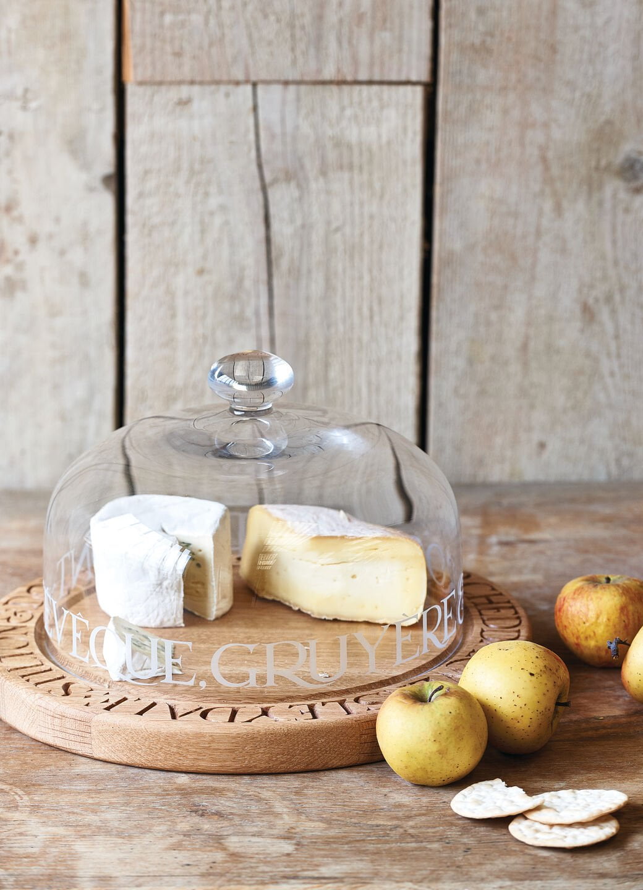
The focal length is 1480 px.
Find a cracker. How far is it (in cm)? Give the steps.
Location: (563, 832)
Opposite edges: (510, 832), (617, 830)
Apparent size = sqrt((617 - 510)^2 + (832 - 830)^2) = 107 px
Physical size: about 5.5 cm
Distance from the camera = focal length * physical size / apparent size = 1480 * 5.5 / 107 = 76.1 cm
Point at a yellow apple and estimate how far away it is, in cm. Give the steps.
Location: (431, 732)
Opposite edges: (377, 721), (485, 743)
Apparent size = sqrt((485 - 377)^2 + (743 - 721)^2) = 110 px
Physical size: about 6.0 cm
Distance from the camera = focal length * physical size / apparent size = 1480 * 6.0 / 110 = 80.7 cm
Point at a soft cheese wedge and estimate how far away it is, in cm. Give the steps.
Location: (333, 564)
Opposite edges: (246, 539), (426, 589)
Apparent size = sqrt((426 - 246)^2 + (589 - 539)^2) = 187 px
Physical size: about 11.7 cm
Distance from the camera = focal length * physical size / apparent size = 1480 * 11.7 / 187 = 92.6 cm
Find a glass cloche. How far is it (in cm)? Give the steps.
Location: (254, 551)
Opposite edges: (47, 554), (457, 547)
Apparent size = sqrt((457 - 47)^2 + (554 - 547)^2) = 410 px
Physical size: about 25.6 cm
Distance from the camera = focal length * physical size / apparent size = 1480 * 25.6 / 410 = 92.4 cm
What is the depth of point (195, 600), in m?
0.928
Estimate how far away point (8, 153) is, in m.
1.313
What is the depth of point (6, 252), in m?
1.338
